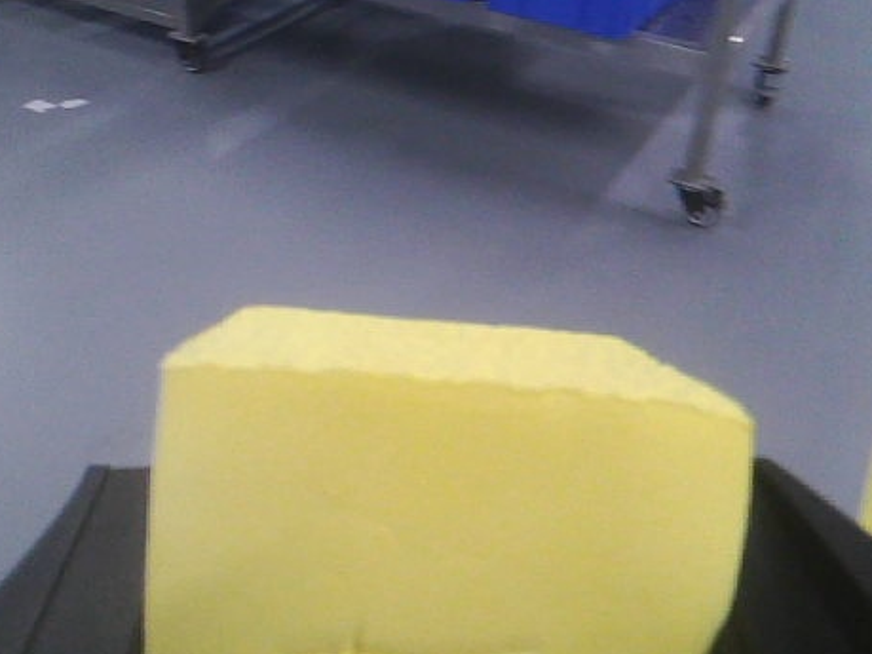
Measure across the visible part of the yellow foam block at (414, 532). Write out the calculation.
True span: about 5.6 cm
Edges: (149, 532), (745, 532)
Span in the image = 745 - 149 = 596 px
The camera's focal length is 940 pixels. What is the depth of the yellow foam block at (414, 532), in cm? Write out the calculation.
Distance from the camera = focal length * true span / span in the image = 940 * 5.6 / 596 = 8.8 cm
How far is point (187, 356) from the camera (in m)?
0.08
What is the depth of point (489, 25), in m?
2.01
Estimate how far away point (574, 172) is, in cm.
216.2
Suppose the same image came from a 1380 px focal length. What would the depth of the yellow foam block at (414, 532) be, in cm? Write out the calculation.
Distance from the camera = focal length * true span / span in the image = 1380 * 5.6 / 596 = 13.0 cm
